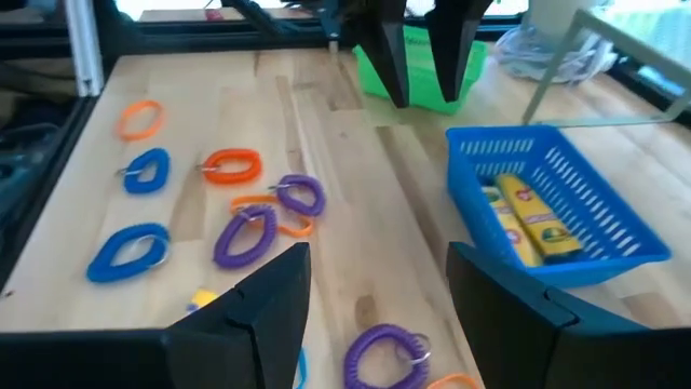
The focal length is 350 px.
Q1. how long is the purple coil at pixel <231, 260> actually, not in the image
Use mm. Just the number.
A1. 60

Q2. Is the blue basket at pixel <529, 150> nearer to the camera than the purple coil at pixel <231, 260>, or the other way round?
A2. purple coil

